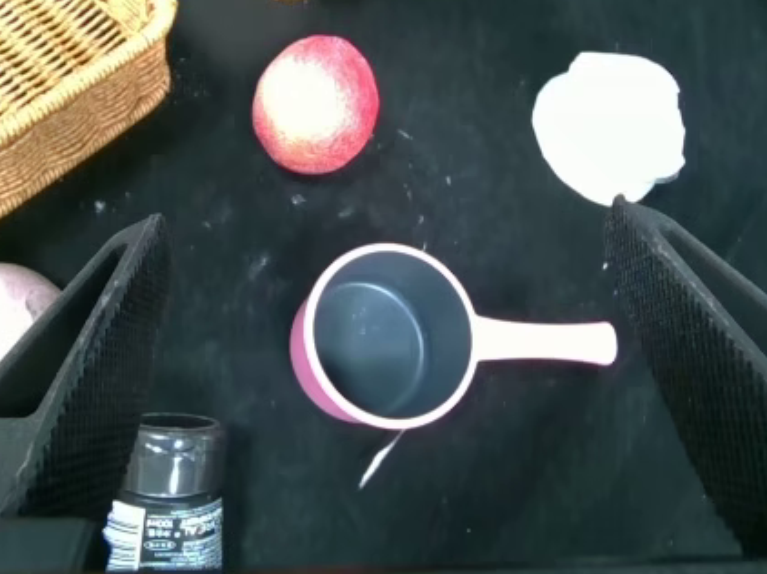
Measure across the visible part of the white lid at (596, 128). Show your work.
True span ≈ 10.8 cm
Endpoints: (533, 128), (684, 128)
Span in pixels = 684 - 533 = 151 px
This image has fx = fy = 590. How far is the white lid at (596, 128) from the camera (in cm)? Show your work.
Distance = focal length · true span / span in pixels = 590 · 10.8 / 151 = 42.2 cm
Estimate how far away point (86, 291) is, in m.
0.09
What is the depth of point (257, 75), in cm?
36.1
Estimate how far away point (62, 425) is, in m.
0.07
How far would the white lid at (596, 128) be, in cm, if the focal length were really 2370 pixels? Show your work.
Distance = focal length · true span / span in pixels = 2370 · 10.8 / 151 = 169.5 cm
